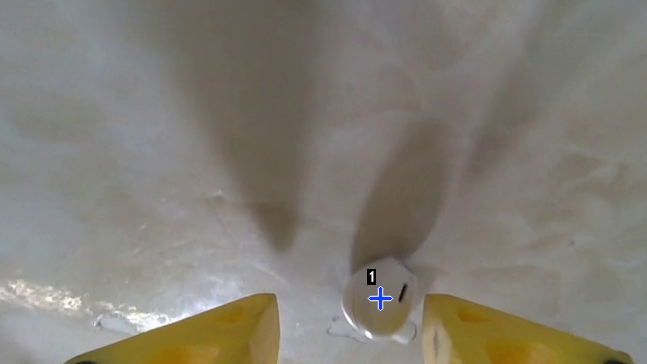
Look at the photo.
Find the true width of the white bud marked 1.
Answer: roughly 0.6 inches
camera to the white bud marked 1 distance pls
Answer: roughly 3.6 inches
